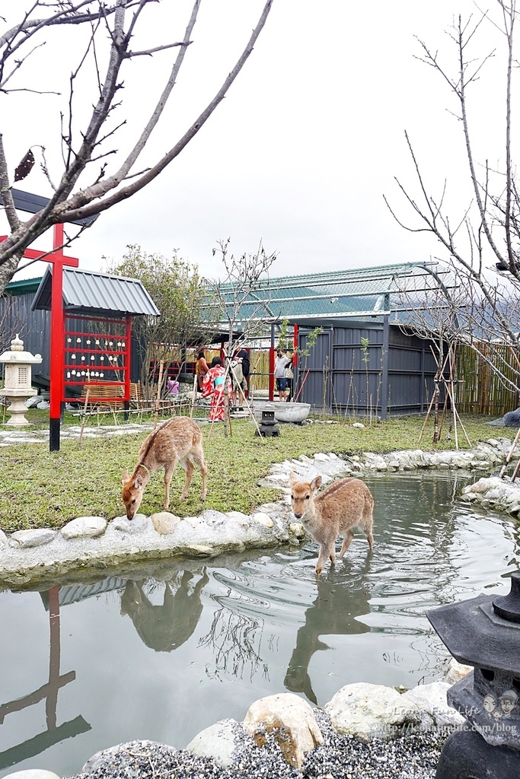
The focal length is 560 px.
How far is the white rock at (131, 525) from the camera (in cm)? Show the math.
Opposite edges: (111, 525), (147, 521)
Actual size: about 37.1 cm
Apparent size = sqrt((147 - 111)^2 + (525 - 521)^2) = 36 px
Distance = focal length * actual size / apparent size = 560 * 37.1 / 36 = 577.1 cm
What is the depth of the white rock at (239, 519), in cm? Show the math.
Opposite edges: (226, 513), (250, 524)
Actual size: about 29.3 cm
Apparent size = sqrt((250 - 226)^2 + (524 - 513)^2) = 26 px
Distance = focal length * actual size / apparent size = 560 * 29.3 / 26 = 631.1 cm
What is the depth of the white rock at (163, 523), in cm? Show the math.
Opposite edges: (150, 519), (180, 519)
Actual size: about 31.1 cm
Apparent size = 180 - 150 = 30 px
Distance = focal length * actual size / apparent size = 560 * 31.1 / 30 = 580.5 cm
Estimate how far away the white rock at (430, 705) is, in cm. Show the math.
Opposite edges: (416, 686), (463, 725)
Actual size: about 32.0 cm
Apparent size = sqrt((463 - 416)^2 + (725 - 686)^2) = 61 px
Distance = focal length * actual size / apparent size = 560 * 32.0 / 61 = 293.8 cm
